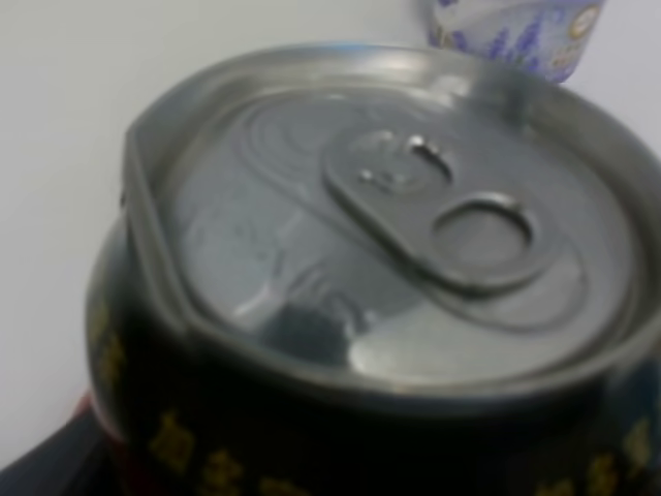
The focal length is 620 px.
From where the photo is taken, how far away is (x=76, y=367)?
16.3cm

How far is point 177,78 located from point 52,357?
12.0cm

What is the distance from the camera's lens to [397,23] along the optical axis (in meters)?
0.275

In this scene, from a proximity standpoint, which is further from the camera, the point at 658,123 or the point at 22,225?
the point at 658,123

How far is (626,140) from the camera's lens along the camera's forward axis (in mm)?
241

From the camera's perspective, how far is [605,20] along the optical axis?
11.90 inches

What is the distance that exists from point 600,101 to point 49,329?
224 millimetres

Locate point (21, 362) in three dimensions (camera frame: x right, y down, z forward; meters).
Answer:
(-0.080, 0.029, 0.163)

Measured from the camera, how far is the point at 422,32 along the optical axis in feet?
0.889

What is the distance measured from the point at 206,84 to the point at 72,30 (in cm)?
6.4

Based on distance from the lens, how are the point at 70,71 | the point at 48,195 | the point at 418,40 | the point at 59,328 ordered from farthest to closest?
1. the point at 418,40
2. the point at 70,71
3. the point at 48,195
4. the point at 59,328

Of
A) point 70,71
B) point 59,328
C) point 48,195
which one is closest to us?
point 59,328

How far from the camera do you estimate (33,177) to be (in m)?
0.201

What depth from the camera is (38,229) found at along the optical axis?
18.9cm

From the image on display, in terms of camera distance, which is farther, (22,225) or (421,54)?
(421,54)

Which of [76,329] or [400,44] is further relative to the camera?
[400,44]

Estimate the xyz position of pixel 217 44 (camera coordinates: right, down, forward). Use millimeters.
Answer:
(-45, -84, 253)

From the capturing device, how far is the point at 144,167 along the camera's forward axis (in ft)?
0.690

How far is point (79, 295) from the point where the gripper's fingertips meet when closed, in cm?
9.6

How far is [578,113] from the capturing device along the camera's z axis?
0.246m

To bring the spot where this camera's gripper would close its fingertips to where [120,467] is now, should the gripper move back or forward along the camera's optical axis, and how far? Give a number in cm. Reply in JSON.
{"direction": "back", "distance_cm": 3.4}

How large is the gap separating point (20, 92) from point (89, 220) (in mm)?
68

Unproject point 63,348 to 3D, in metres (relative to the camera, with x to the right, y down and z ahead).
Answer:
(-0.070, 0.026, 0.166)

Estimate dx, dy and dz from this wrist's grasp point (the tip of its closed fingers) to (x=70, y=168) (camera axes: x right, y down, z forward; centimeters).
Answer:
(-8.9, -5.8, 8.5)

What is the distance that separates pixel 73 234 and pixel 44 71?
3.17 inches

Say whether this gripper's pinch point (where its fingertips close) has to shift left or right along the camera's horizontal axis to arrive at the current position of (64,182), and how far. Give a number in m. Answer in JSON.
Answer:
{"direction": "left", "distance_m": 0.089}

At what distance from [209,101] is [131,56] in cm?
4.0
